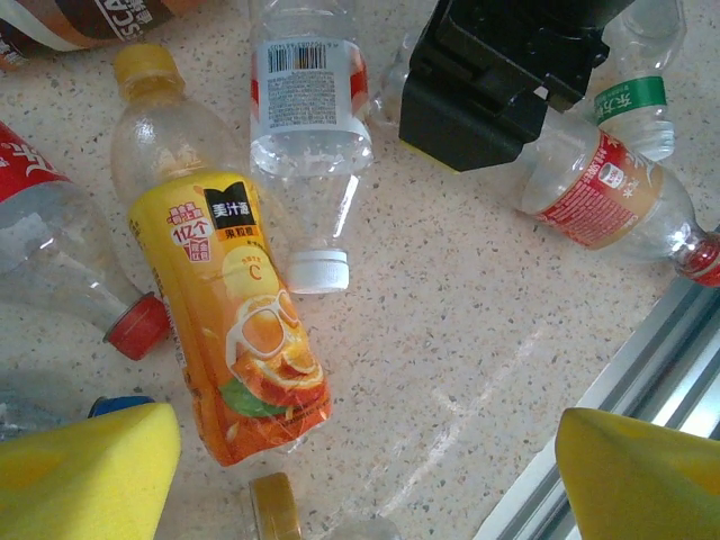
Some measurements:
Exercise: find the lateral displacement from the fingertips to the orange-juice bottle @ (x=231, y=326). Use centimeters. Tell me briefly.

About 5.8 centimetres left.

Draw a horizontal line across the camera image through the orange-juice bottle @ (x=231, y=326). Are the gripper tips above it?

No.

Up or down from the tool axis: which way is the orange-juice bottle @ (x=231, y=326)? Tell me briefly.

Move down.

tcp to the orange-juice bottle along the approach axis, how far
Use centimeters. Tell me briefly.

Around 8.6 centimetres forward.

